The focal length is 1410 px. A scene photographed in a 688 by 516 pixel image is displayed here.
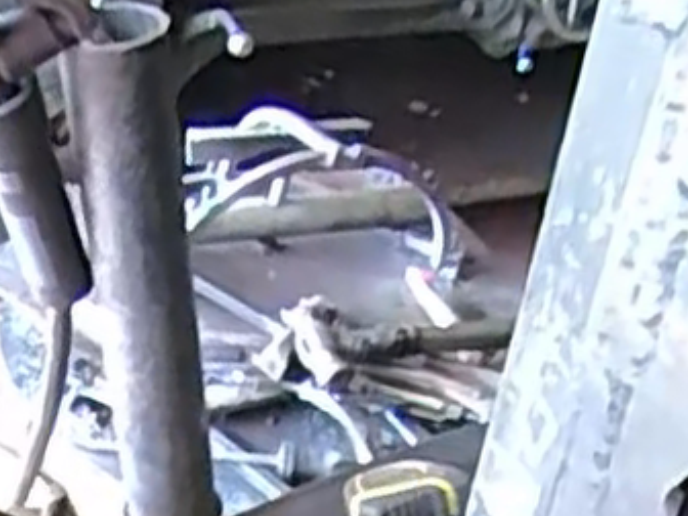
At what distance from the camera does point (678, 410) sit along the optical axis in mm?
398

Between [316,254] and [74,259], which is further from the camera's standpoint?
[316,254]

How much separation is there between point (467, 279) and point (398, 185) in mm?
93

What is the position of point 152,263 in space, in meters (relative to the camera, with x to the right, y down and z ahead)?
(-0.092, 0.002, 0.675)

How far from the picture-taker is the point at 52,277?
26.74 inches

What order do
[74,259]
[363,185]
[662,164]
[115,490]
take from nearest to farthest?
1. [662,164]
2. [74,259]
3. [115,490]
4. [363,185]

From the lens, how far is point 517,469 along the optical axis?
62.4 centimetres

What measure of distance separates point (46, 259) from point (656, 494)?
353 mm

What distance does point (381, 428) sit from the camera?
935mm

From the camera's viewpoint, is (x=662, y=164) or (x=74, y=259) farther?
(x=74, y=259)

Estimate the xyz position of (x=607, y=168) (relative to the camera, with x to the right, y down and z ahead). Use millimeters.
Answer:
(98, -33, 544)

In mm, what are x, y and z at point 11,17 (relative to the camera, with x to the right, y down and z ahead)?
(-136, -99, 577)

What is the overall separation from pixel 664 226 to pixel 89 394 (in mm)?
582

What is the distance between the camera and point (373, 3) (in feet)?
8.275

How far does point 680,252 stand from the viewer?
1.290ft

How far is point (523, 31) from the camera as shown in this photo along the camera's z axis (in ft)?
8.102

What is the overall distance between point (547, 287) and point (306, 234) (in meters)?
0.526

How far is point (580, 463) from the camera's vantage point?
43.9 centimetres

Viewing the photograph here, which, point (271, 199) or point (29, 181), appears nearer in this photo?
point (29, 181)

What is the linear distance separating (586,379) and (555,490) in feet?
0.134

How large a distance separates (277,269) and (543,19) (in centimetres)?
140.4

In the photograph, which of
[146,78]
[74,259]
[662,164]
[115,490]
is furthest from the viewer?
[115,490]

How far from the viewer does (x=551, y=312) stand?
0.585 metres
